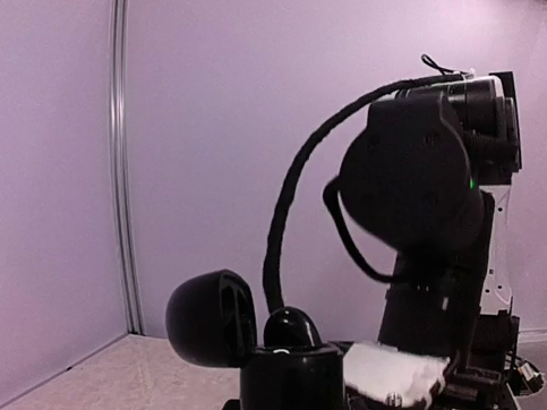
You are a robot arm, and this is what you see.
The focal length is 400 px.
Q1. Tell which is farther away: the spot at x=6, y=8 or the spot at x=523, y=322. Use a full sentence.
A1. Depth comparison of the spot at x=6, y=8 and the spot at x=523, y=322: the farther is the spot at x=523, y=322.

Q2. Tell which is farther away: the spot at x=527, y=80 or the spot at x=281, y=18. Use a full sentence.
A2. Depth comparison of the spot at x=527, y=80 and the spot at x=281, y=18: the farther is the spot at x=281, y=18.

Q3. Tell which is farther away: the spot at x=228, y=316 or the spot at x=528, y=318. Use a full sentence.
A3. Depth comparison of the spot at x=228, y=316 and the spot at x=528, y=318: the farther is the spot at x=528, y=318.

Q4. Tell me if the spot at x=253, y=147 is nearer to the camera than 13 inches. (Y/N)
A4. N.

